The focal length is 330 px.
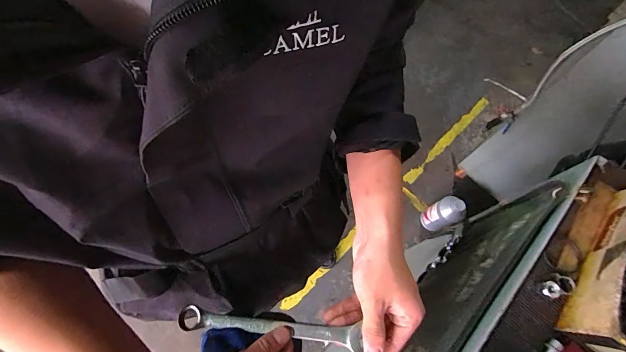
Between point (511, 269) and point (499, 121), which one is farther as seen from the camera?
point (499, 121)

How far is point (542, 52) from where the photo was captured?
175.3cm

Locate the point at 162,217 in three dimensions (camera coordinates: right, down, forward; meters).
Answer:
(-0.121, 0.033, 0.259)

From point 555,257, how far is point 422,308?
0.195 m

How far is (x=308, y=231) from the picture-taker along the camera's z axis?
0.444 m

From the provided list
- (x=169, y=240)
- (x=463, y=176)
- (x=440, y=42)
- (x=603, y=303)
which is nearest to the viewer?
(x=169, y=240)

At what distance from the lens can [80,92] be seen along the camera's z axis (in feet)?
0.479

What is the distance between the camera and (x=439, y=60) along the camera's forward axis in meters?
1.688

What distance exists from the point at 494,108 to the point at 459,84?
0.659 ft

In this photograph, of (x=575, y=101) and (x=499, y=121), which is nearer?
(x=575, y=101)

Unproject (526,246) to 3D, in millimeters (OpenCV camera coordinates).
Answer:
(263, 86, 427)

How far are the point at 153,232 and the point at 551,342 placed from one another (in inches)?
16.93

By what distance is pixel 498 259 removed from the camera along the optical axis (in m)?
0.446

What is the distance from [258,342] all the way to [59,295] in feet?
0.623

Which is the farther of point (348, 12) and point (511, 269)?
point (511, 269)

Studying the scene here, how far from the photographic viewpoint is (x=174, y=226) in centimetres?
26.8

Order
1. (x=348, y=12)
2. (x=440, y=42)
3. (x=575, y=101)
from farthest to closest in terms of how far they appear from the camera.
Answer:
(x=440, y=42), (x=575, y=101), (x=348, y=12)

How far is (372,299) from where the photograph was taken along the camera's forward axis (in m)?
0.339

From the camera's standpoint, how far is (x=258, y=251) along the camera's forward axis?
38.4 cm

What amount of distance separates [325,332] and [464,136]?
1.490m

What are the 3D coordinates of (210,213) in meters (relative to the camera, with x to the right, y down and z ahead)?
(-0.088, 0.032, 0.279)

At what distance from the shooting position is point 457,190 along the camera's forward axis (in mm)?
1491

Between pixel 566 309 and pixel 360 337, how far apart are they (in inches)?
9.55
